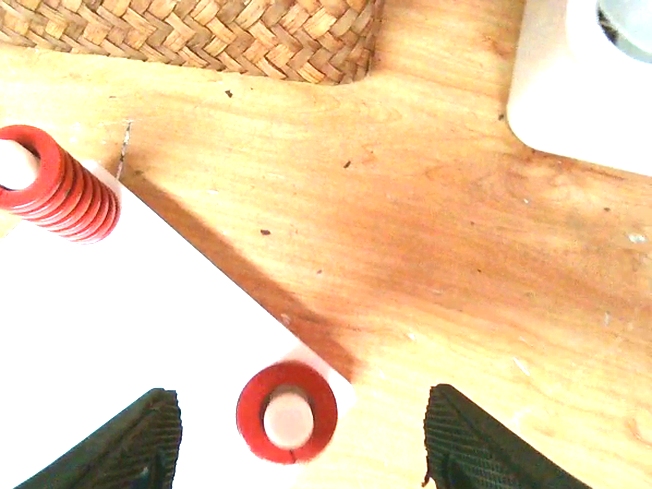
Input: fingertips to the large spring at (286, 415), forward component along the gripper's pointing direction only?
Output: 15 mm
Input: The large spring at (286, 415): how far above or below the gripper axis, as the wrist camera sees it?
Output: Down by 19 mm
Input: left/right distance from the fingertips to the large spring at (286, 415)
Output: Left by 5 mm
